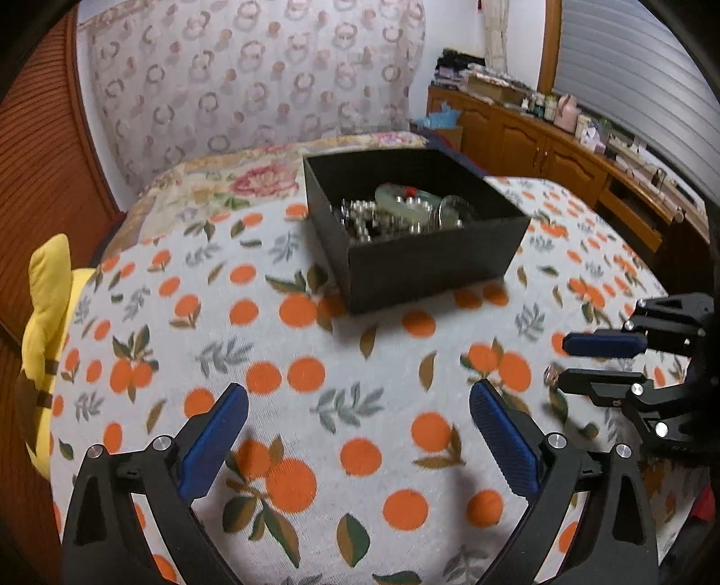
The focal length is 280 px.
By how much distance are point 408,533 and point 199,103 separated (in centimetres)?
208.4

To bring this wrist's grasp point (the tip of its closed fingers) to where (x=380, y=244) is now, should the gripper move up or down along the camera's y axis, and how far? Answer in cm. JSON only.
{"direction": "up", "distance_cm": 6.4}

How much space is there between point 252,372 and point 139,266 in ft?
0.58

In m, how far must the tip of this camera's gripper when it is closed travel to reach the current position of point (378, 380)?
0.02

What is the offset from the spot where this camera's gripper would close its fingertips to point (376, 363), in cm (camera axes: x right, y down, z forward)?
(1.0, -0.3, 2.0)

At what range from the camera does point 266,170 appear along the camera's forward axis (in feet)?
3.10

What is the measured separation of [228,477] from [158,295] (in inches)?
5.99

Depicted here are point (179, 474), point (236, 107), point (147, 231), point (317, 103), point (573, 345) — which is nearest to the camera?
point (179, 474)

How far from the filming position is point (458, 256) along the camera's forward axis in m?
0.16

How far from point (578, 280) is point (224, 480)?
1.017 feet

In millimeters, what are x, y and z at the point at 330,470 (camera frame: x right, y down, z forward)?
(-14, 77, 114)

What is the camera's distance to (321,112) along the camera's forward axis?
5.209 feet

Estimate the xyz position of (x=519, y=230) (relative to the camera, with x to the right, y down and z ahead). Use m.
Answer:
(0.105, -0.050, 0.156)

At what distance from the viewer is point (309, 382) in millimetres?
142

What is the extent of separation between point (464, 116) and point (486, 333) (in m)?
1.95

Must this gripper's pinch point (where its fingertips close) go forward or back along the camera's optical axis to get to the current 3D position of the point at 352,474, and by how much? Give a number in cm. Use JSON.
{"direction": "back", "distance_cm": 1.8}

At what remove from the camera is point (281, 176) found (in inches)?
35.68

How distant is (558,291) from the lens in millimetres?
190

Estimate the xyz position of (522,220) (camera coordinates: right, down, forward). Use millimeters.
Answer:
(105, -56, 151)

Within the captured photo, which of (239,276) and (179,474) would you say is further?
(239,276)

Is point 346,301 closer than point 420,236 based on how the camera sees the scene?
No

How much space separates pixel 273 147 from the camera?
1.09 m

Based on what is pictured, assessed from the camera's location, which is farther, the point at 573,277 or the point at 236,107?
the point at 236,107

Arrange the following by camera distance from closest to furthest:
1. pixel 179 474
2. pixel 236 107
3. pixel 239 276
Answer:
pixel 179 474 → pixel 239 276 → pixel 236 107

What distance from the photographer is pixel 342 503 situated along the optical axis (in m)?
0.10

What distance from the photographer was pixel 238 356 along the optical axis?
15.0 cm

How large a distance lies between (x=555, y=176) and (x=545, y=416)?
58.08 inches
